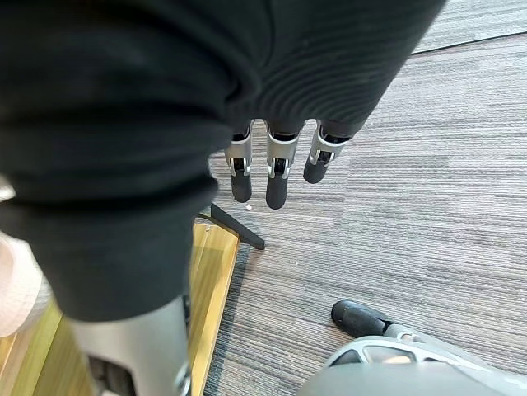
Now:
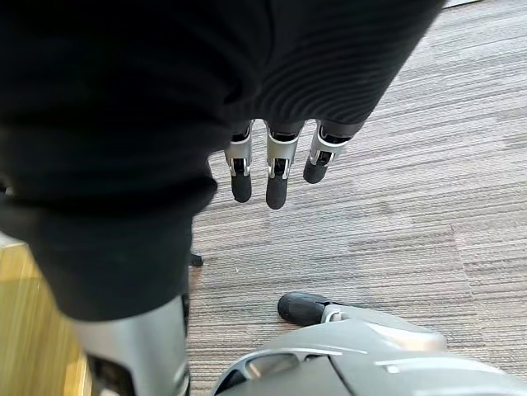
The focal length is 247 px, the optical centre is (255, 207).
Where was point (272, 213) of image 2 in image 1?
[346, 215]
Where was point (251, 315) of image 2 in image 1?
[302, 310]
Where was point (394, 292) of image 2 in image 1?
[469, 332]
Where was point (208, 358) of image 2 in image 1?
[252, 337]
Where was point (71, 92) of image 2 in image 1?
on the gripper
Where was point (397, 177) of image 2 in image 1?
[504, 207]
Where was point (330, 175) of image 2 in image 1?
[423, 188]
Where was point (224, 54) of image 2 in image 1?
on the gripper
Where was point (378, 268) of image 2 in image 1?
[456, 301]
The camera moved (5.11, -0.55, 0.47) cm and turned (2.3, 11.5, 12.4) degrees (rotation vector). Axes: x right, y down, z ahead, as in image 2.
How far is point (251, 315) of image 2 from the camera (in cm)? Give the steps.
Match in image 1: (302, 310)
Lens distortion: small
Corrected for the turn = (302, 310) rotated by (-2.3, -11.5, -12.4) degrees = (274, 312)
Disparity in x = 274 − 251 = 23 px
Pixels from centre = 274 − 255 = 19 px
Depth = (focal length × move right − pixels from centre × move ahead) / disparity = (247 × 5.11 − 19 × 0.47) / 23 = (1262.17 − 8.93) / 23 = 1253.24 / 23 = 54.5 cm
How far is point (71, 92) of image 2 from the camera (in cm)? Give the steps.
Match in image 1: it moves with the camera, so can't triangulate
Estimated depth ≈ 3.5 cm
